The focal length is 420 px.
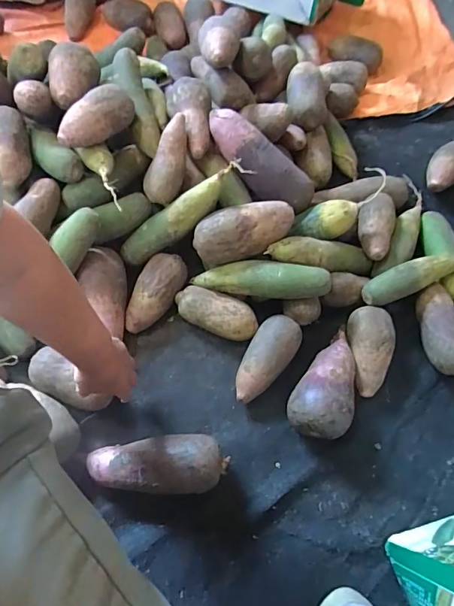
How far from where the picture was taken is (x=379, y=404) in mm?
659

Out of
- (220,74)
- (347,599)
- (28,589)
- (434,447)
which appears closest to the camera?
(28,589)

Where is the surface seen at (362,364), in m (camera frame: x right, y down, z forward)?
(0.207, 0.094, 0.646)

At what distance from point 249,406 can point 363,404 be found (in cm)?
17.6

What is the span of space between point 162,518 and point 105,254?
403 mm

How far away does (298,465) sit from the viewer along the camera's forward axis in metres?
0.614

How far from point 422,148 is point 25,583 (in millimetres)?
974

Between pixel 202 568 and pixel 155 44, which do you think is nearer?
pixel 202 568

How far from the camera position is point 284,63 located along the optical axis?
0.864 metres

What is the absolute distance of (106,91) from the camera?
0.632 m

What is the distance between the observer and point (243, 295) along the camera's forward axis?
2.280 feet

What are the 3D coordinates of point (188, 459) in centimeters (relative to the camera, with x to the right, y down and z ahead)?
(-5.0, 20.2, 54.6)

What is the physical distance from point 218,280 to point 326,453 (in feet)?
1.015

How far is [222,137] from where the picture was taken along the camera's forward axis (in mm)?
683

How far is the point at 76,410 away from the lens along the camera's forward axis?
0.644 meters

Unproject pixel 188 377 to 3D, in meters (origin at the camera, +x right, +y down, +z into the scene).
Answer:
(-0.062, 0.120, 0.678)

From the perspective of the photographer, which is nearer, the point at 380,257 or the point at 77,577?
the point at 77,577

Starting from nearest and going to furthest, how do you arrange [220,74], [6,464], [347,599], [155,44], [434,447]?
[6,464], [347,599], [434,447], [220,74], [155,44]

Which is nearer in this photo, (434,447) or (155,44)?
(434,447)

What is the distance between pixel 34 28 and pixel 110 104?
629 mm

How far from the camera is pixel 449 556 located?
464 mm

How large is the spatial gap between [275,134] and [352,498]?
23.65 inches

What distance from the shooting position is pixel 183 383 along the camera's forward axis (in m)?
0.674
